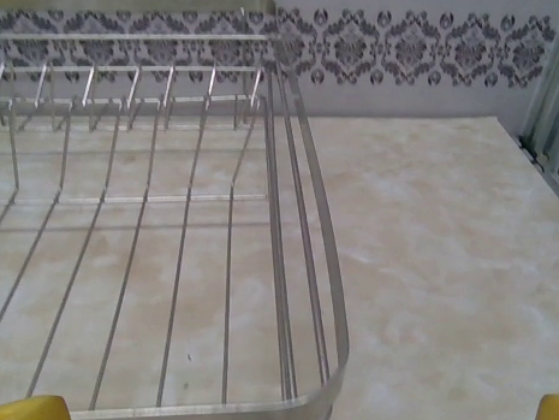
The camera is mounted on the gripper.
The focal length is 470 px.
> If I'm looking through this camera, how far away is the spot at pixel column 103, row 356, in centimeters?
Close to 26.3 cm.
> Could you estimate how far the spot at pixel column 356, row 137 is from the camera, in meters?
Looks like 0.467 m.
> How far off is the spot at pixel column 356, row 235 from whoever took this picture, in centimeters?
That's 34.9 cm.
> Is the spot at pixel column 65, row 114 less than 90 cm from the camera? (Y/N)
Y.
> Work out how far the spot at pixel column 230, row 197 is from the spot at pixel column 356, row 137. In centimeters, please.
It's about 15.4 cm.
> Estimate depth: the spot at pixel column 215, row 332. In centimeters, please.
The camera is 27.6 cm from the spot at pixel column 215, row 332.
